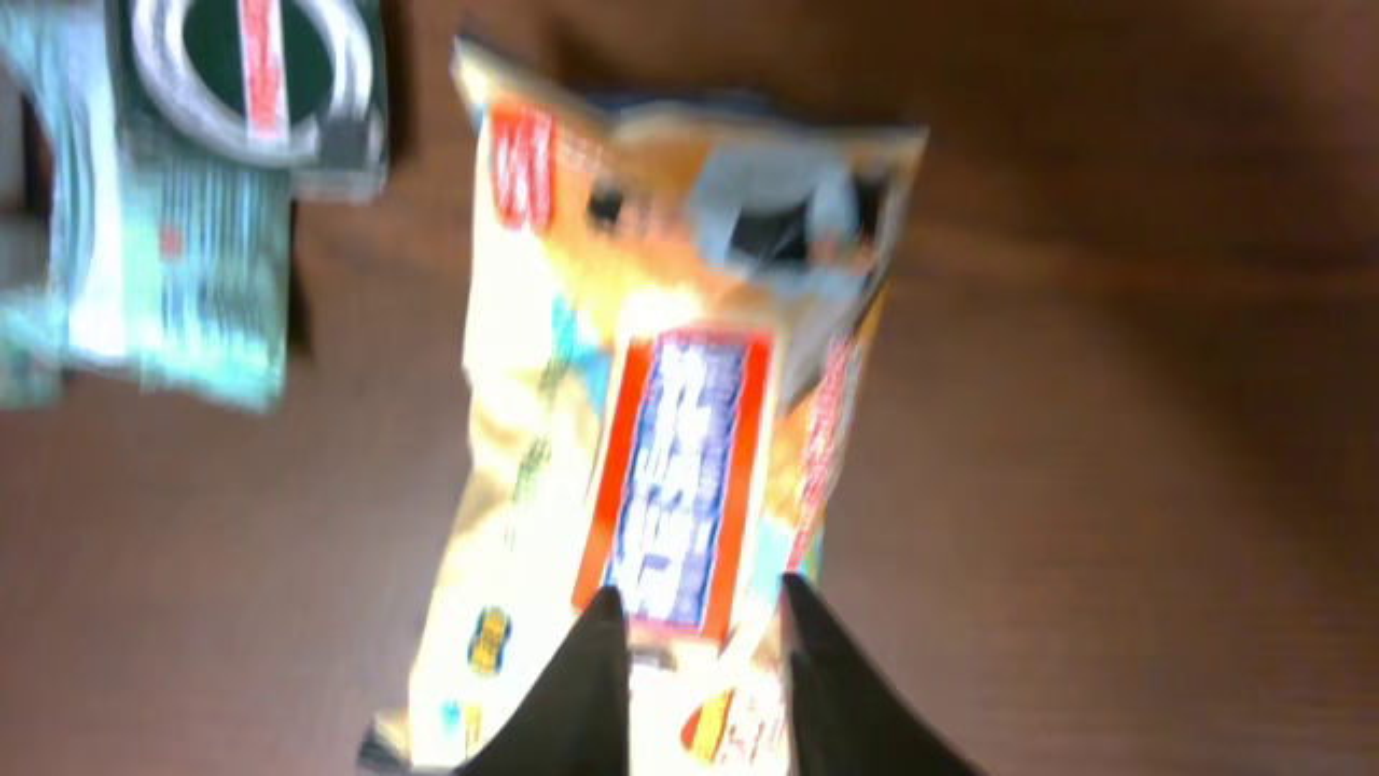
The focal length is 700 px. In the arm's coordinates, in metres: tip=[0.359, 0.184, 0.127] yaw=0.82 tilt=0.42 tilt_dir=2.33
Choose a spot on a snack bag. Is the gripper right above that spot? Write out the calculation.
Snack bag: at (686, 223)
Where the gripper would land: (676, 514)
Error right in the image: about 0.002 m
Error up in the image: about 0.076 m
Image right, in the arm's axes = (cos(yaw), sin(yaw)) = (cos(0.82), sin(0.82)) = (0.682, 0.731)
Image up, in the arm's axes = (-sin(yaw), cos(yaw)) = (-0.731, 0.682)
Move = error right * image right + error up * image up = 0.002 * (0.682, 0.731) + 0.076 * (-0.731, 0.682) = (-0.054, 0.053) m
New position = tip + move = (0.359, 0.184) + (-0.054, 0.053) = (0.305, 0.237) m
Length of the move = sqrt((-0.054)^2 + 0.053^2) = 0.076 m
Lined up (within 0.02 m)? 0.076 >= 0.02, so no
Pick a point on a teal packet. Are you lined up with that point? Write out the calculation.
Teal packet: at (156, 309)
Where the gripper would land: (676, 514)
Error right in the image: about -0.142 m
Error up in the image: about 0.054 m
Image right, in the arm's axes = (cos(yaw), sin(yaw)) = (cos(0.82), sin(0.82)) = (0.682, 0.731)
Image up, in the arm's axes = (-sin(yaw), cos(yaw)) = (-0.731, 0.682)
Move = error right * image right + error up * image up = -0.142 * (0.682, 0.731) + 0.054 * (-0.731, 0.682) = (-0.136, -0.067) m
New position = tip + move = (0.359, 0.184) + (-0.136, -0.067) = (0.223, 0.117) m
Length of the move = sqrt((-0.136)^2 + (-0.067)^2) = 0.152 m
Lined up (within 0.02 m)? 0.152 >= 0.02, so no
